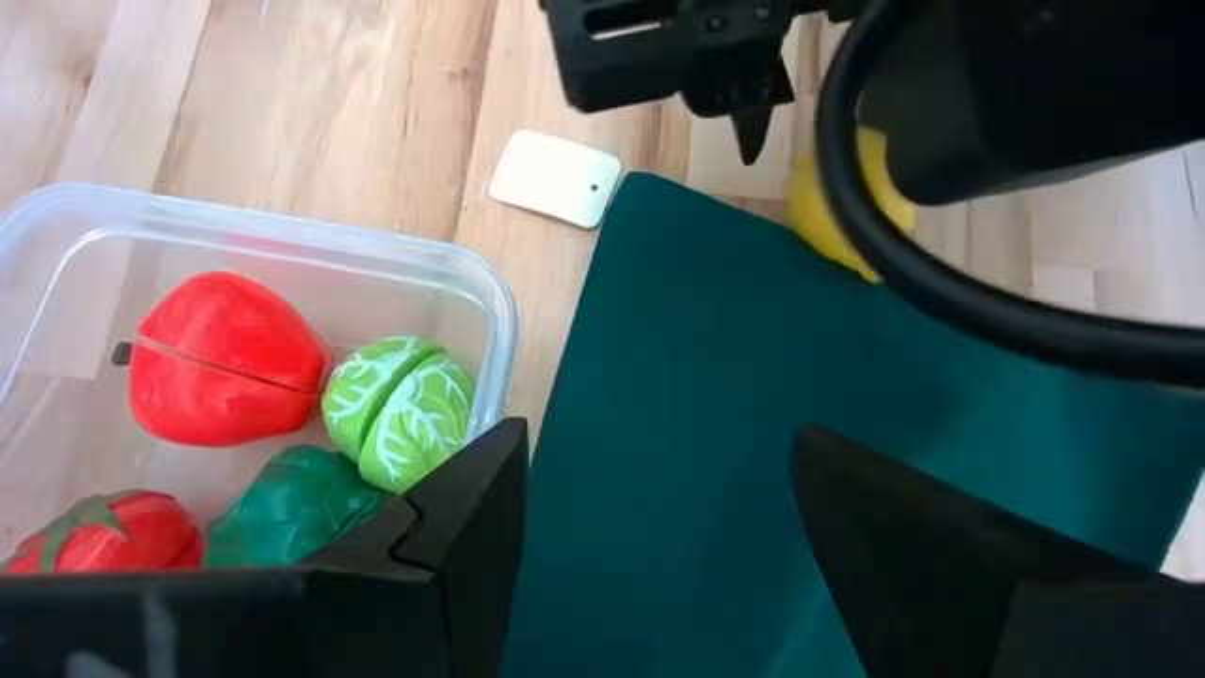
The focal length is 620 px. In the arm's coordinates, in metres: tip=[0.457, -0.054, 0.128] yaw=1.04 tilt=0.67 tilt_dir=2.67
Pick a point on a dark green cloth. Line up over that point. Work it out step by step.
Dark green cloth: at (697, 377)
Where the gripper would land: (641, 497)
Gap right in the image: about 0.022 m
Gap up in the image: about 0.044 m
Image right, in the arm's axes = (cos(yaw), sin(yaw)) = (cos(1.04), sin(1.04)) = (0.506, 0.862)
Image up, in the arm's axes = (-sin(yaw), cos(yaw)) = (-0.862, 0.506)
Move = gap right * image right + gap up * image up = 0.022 * (0.506, 0.862) + 0.044 * (-0.862, 0.506) = (-0.027, 0.041) m
New position = tip + move = (0.457, -0.054) + (-0.027, 0.041) = (0.430, -0.013) m
Length of the move = sqrt((-0.027)^2 + 0.041^2) = 0.049 m
Lined up already (within 0.02 m)? 0.049 >= 0.02, so no
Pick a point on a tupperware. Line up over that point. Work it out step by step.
Tupperware: at (494, 304)
Where the gripper would land: (641, 497)
Gap right in the image: about -0.043 m
Gap up in the image: about 0.049 m
Image right, in the arm's axes = (cos(yaw), sin(yaw)) = (cos(1.04), sin(1.04)) = (0.506, 0.862)
Image up, in the arm's axes = (-sin(yaw), cos(yaw)) = (-0.862, 0.506)
Move = gap right * image right + gap up * image up = -0.043 * (0.506, 0.862) + 0.049 * (-0.862, 0.506) = (-0.064, -0.012) m
New position = tip + move = (0.457, -0.054) + (-0.064, -0.012) = (0.393, -0.066) m
Length of the move = sqrt((-0.064)^2 + (-0.012)^2) = 0.065 m
Lined up already (within 0.02 m)? 0.065 >= 0.02, so no
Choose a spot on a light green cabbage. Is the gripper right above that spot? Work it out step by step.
Light green cabbage: at (400, 409)
Where the gripper would land: (641, 497)
Gap right in the image: about -0.076 m
Gap up in the image: about 0.024 m
Image right, in the arm's axes = (cos(yaw), sin(yaw)) = (cos(1.04), sin(1.04)) = (0.506, 0.862)
Image up, in the arm's axes = (-sin(yaw), cos(yaw)) = (-0.862, 0.506)
Move = gap right * image right + gap up * image up = -0.076 * (0.506, 0.862) + 0.024 * (-0.862, 0.506) = (-0.059, -0.053) m
New position = tip + move = (0.457, -0.054) + (-0.059, -0.053) = (0.398, -0.107) m
Length of the move = sqrt((-0.059)^2 + (-0.053)^2) = 0.079 m
Lined up (within 0.02 m)? 0.079 >= 0.02, so no
